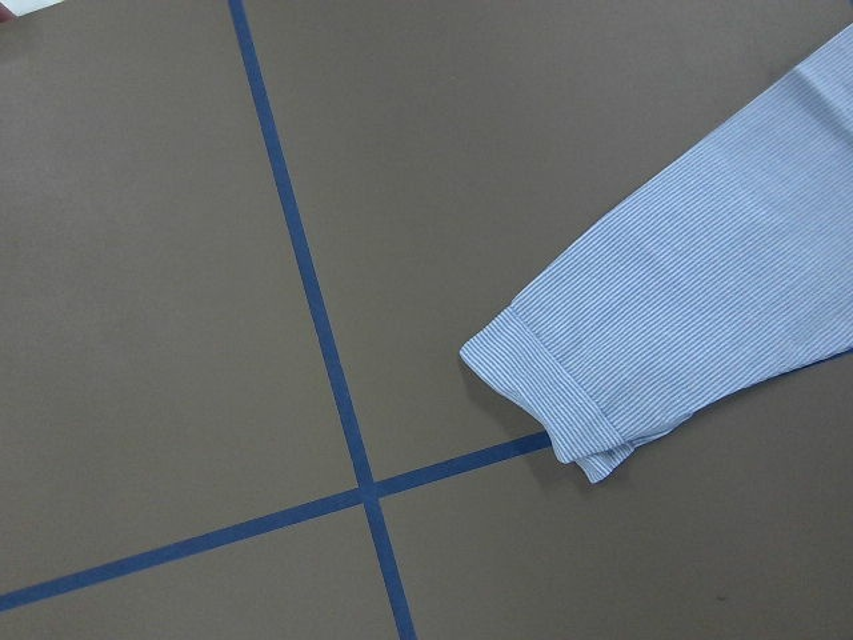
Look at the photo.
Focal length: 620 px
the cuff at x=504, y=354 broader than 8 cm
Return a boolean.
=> False
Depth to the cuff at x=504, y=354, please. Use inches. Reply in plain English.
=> From the viewpoint of this photo, the cuff at x=504, y=354 is 15.1 in away.
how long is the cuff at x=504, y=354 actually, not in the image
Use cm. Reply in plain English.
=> Measured along its longest side, the cuff at x=504, y=354 is about 9.9 cm.
